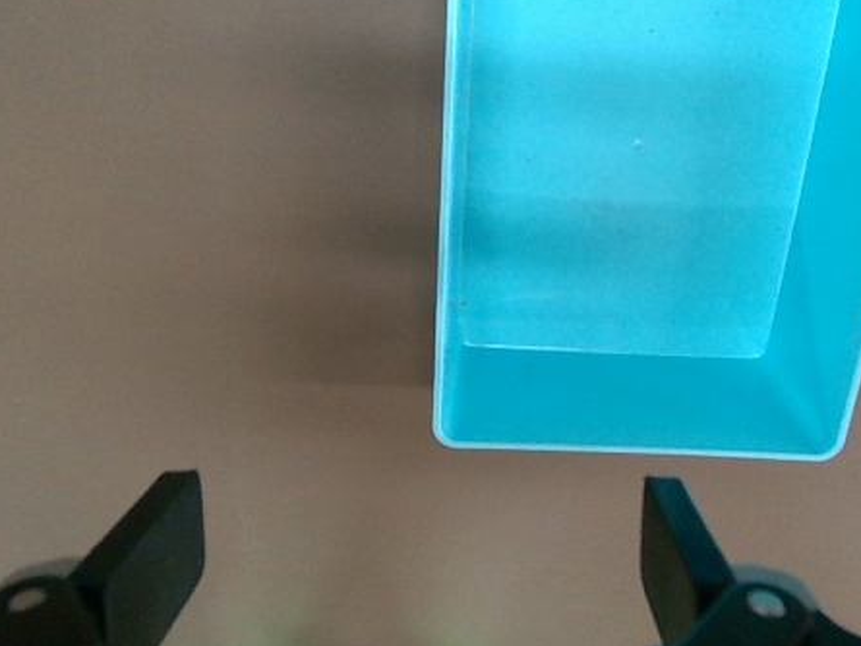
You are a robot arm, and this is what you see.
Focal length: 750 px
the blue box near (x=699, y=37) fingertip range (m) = 0.37
